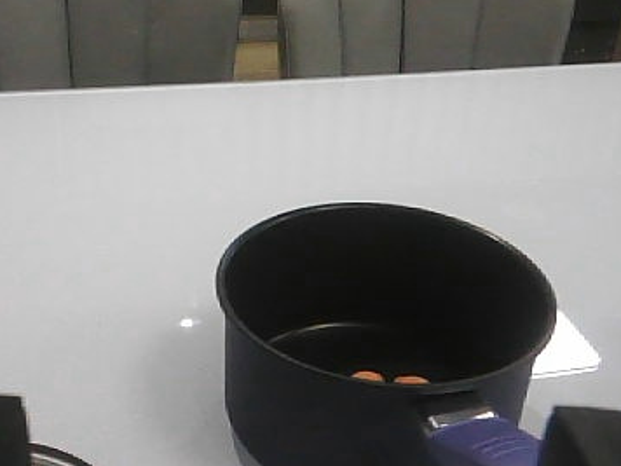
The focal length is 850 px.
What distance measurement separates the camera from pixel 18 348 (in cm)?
50.6

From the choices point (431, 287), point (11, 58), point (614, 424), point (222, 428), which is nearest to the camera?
point (614, 424)

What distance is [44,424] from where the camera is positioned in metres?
0.451

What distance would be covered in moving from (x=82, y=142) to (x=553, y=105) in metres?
0.487

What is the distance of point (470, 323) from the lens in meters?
0.484

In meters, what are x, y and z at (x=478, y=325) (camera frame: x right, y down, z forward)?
(0.094, 0.052, 0.479)

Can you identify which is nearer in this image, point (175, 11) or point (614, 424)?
point (614, 424)

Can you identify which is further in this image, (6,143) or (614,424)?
(6,143)

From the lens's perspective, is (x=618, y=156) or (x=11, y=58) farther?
(x=11, y=58)

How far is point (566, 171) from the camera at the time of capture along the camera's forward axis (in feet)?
2.543

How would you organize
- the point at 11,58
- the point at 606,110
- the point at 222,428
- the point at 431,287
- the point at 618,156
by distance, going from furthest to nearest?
the point at 11,58 > the point at 606,110 > the point at 618,156 > the point at 431,287 > the point at 222,428

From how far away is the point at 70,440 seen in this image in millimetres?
442

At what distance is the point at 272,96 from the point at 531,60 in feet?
2.101

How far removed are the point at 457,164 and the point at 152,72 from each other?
68.1 cm

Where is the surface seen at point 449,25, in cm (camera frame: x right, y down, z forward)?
(22.3, -33.5, 140.8)

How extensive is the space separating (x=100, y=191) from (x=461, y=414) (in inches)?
16.38

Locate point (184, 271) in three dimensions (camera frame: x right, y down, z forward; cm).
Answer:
(-8.8, 2.7, 58.9)

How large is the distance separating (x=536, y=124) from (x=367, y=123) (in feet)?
0.557

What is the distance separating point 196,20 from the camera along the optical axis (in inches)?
49.55

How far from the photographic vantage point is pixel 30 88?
128.5cm

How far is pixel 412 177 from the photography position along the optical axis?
2.450 ft

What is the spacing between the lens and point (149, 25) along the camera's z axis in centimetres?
129.0

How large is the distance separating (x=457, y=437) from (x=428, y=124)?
1.771 feet
